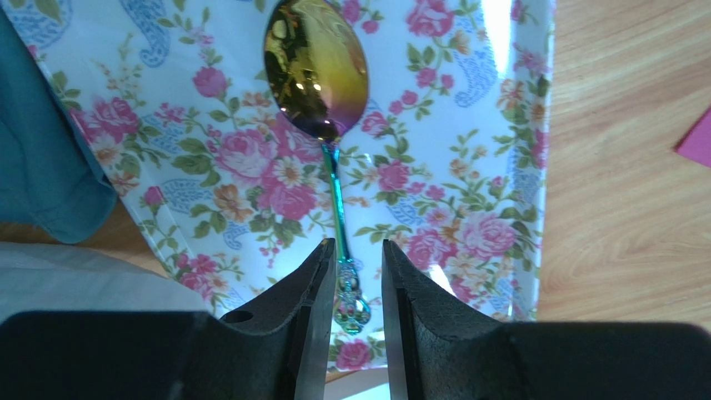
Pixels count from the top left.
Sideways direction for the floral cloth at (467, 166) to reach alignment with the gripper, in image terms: left.
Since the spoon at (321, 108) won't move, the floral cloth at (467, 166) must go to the left in the image to meet it.
